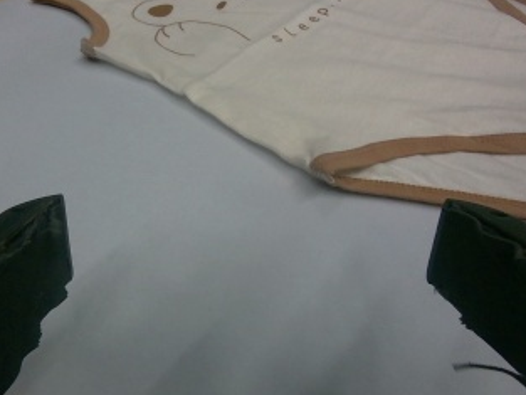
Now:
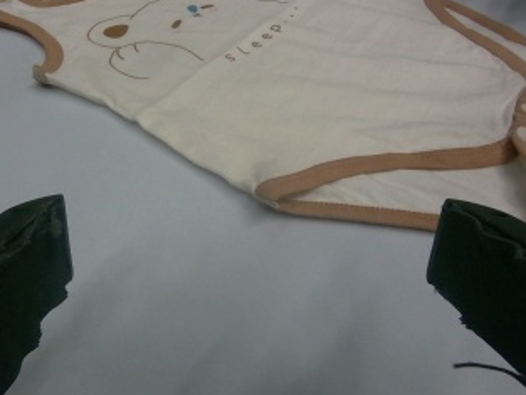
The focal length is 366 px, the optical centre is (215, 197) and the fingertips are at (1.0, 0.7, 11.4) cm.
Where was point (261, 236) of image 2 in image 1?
[309, 214]
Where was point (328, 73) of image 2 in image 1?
[379, 55]
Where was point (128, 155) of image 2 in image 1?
[177, 127]
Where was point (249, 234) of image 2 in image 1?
[296, 212]
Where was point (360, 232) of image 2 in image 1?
[418, 212]
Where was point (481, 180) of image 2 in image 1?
out of view
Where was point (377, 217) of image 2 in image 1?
[436, 198]
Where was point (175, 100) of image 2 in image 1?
[223, 77]
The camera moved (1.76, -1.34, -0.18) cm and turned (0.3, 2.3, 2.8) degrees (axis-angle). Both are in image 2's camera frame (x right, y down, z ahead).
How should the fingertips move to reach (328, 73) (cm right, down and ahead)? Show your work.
Match in image 1: (379, 55)
Lens distortion: small
With the camera's turn undone = (379, 55) rotated by (-0.3, -2.3, -2.8) degrees = (354, 52)
Parallax in x = 354 − 328 = 26 px
Pixels from centre = 354 − 215 = 139 px
Depth = (focal length × move right − pixels from centre × move ahead) ÷ parallax = (366 × 1.76 − 139 × (-0.18)) ÷ 26 = (644.16 − (-25.02)) ÷ 26 = 669.18 ÷ 26 = 25.7 cm
Right of the camera = (x − centre x) × depth ÷ focal length = (328 − 215) × 25.7 ÷ 366 = 7.9 cm
Down from the camera = (y − centre y) × depth ÷ focal length = (73 − 197) × 25.7 ÷ 366 = -8.7 cm
From the fingertips = (right, down, depth) − fingertips = (7.9, -8.7, 25.7) − (1.0, 0.7, 11.4) = (6.9, -9.4, 14.3) cm
Would the fingertips close on that exact spot? no
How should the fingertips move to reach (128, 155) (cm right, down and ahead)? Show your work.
Match in image 1: (177, 127)
Lens distortion: small
With the camera's turn undone = (177, 127) rotated by (-0.3, -2.3, -2.8) degrees = (159, 131)
Parallax in x = 159 − 128 = 31 px
Pixels from centre = 159 − 215 = -56 px
Depth = (focal length × move right − pixels from centre × move ahead) ÷ parallax = (366 × 1.76 − (-56) × (-0.18)) ÷ 31 = (644.16 − 10.08) ÷ 31 = 634.08 ÷ 31 = 20.5 cm
Right of the camera = (x − centre x) × depth ÷ focal length = (128 − 215) × 20.5 ÷ 366 = -4.9 cm
Down from the camera = (y − centre y) × depth ÷ focal length = (155 − 197) × 20.5 ÷ 366 = -2.4 cm
From the fingertips = (right, down, depth) − fingertips = (-4.9, -2.4, 20.5) − (1.0, 0.7, 11.4) = (-5.9, -3.1, 9.1) cm
Would the fingertips close on that exact spot? no
